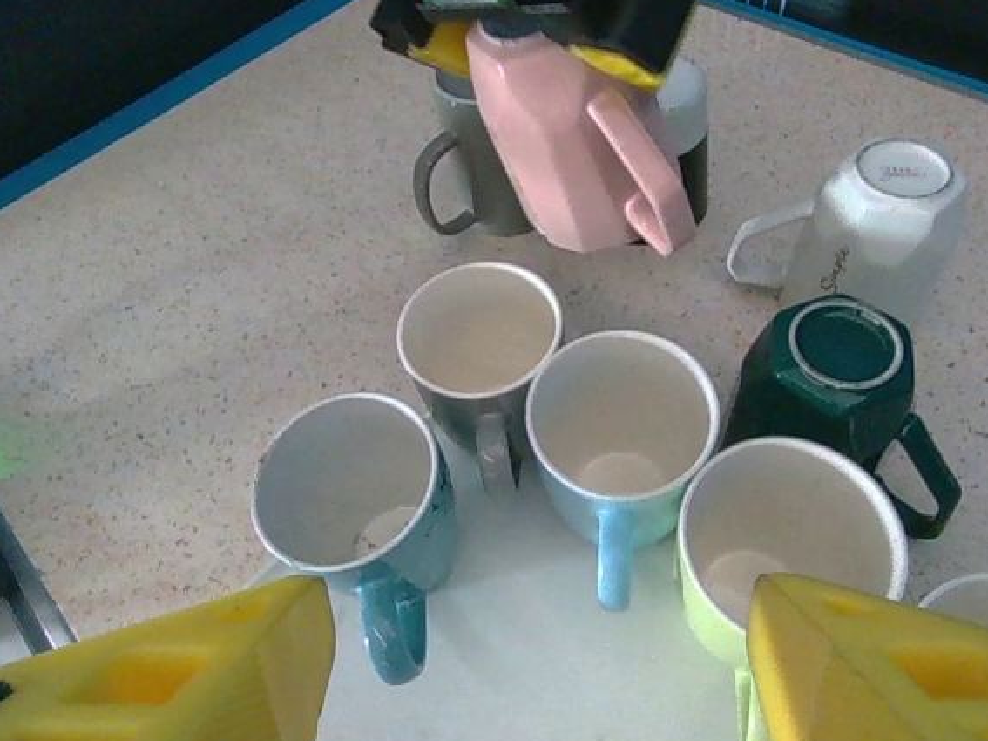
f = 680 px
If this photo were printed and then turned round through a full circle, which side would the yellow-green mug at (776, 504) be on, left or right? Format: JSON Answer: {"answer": "right"}
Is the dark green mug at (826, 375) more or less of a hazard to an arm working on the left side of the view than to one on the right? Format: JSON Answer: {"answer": "less"}
